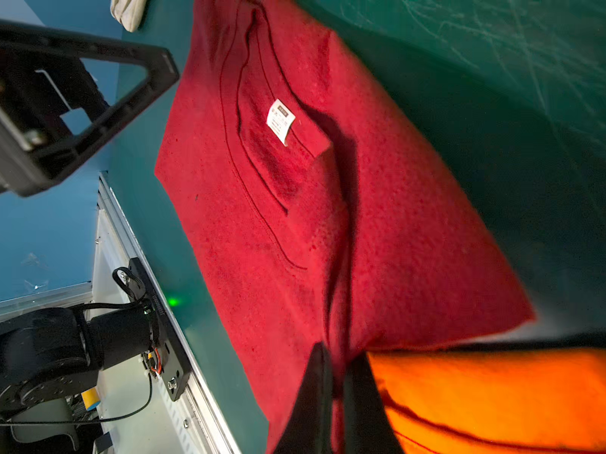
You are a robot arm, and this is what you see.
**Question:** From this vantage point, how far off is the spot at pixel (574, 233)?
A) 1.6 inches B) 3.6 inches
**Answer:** B) 3.6 inches

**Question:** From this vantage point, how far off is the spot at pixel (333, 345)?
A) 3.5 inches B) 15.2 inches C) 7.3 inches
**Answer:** A) 3.5 inches

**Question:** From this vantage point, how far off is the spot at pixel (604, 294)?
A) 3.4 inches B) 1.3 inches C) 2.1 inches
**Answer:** A) 3.4 inches

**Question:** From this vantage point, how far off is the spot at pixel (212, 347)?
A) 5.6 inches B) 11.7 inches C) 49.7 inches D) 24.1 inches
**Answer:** B) 11.7 inches

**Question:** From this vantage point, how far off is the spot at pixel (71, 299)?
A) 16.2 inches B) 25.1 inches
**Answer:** B) 25.1 inches

